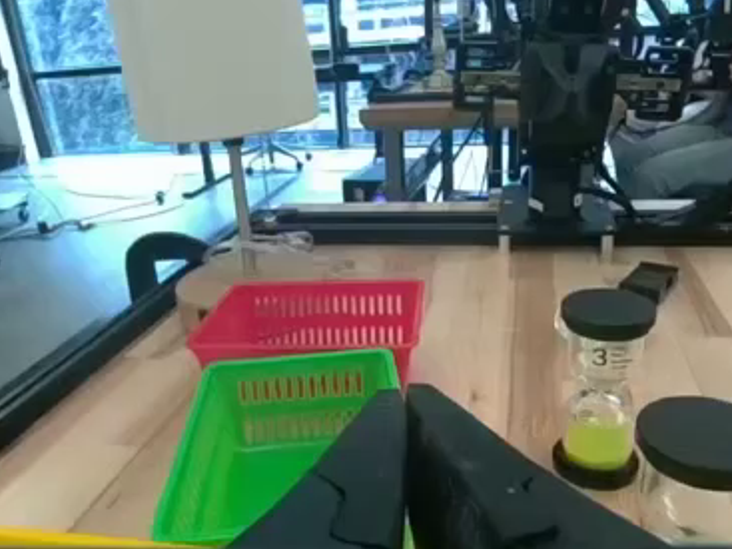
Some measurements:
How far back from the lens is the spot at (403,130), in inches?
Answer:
81.1 in
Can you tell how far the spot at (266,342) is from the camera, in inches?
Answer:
20.5 in
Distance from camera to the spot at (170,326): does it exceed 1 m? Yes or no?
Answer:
No
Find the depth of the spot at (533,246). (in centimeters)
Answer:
71.7 cm
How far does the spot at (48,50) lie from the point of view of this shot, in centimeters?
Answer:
448.1 cm
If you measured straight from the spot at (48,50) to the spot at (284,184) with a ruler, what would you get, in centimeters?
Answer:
204.7 cm
